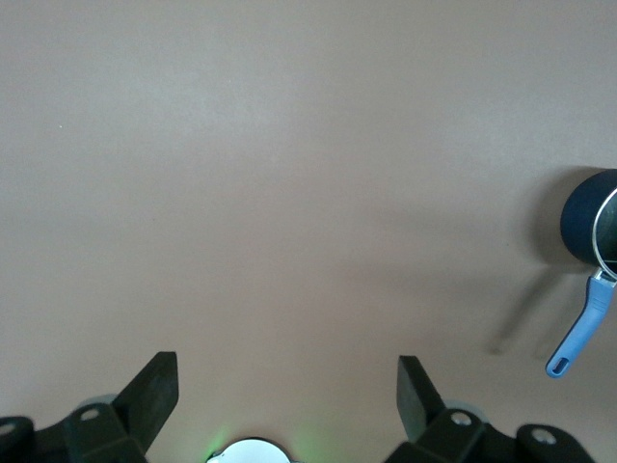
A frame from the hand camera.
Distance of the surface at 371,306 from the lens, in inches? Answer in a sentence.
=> I'd say 25.4 inches.
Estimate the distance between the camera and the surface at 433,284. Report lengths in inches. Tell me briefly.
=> 25.0 inches, roughly.
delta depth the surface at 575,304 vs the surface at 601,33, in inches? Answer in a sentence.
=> I'd say 3.3 inches.
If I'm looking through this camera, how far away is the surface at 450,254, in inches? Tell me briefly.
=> About 24.6 inches.
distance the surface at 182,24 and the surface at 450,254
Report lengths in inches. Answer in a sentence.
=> The distance is about 21.9 inches.
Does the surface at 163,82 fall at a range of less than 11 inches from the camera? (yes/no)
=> no
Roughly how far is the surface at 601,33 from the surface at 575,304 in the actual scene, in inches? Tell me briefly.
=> 16.8 inches or so.
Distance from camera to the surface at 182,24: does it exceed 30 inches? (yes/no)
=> no
